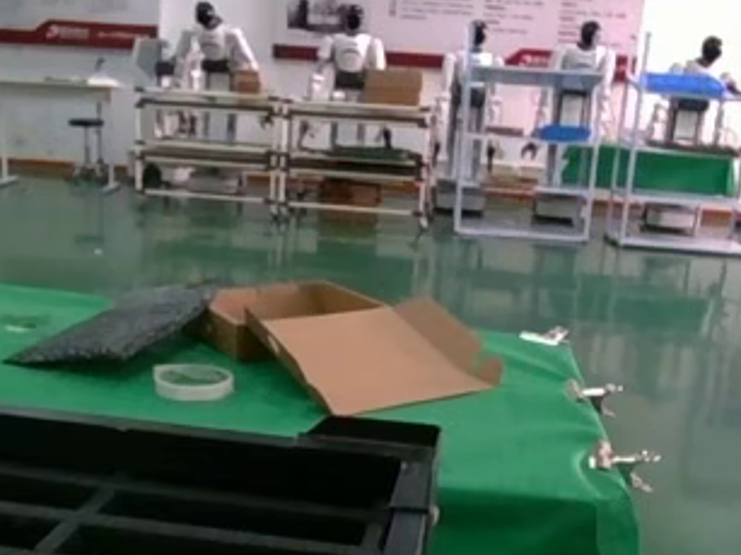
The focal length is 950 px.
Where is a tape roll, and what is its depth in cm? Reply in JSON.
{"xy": [182, 380], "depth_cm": 111.9}
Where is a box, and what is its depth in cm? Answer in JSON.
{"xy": [358, 355], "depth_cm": 117.3}
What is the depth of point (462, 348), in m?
1.243
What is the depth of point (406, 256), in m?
5.557
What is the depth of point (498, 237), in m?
6.354
